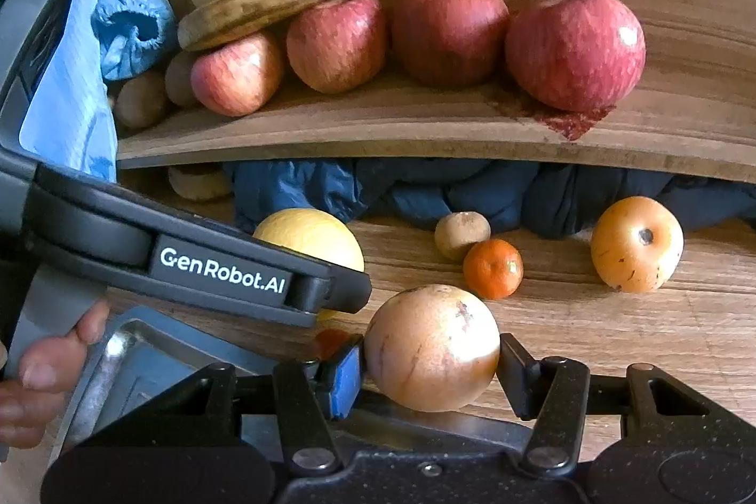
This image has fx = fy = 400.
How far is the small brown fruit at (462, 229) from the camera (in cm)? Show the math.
Physical size ≈ 2.9 cm
Edge pixels: (438, 251), (480, 214)
Size in the image = sqrt((480 - 438)^2 + (251 - 214)^2) = 56 px
Depth = focal length * physical size / size in the image = 400 * 2.9 / 56 = 20.7 cm
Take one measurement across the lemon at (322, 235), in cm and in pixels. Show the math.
Physical size ≈ 4.8 cm
Edge pixels: (266, 217), (360, 247)
Size in the image = sqrt((360 - 266)^2 + (247 - 217)^2) = 99 px
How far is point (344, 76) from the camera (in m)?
0.21
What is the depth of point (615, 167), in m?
0.18
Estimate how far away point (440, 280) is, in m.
0.22
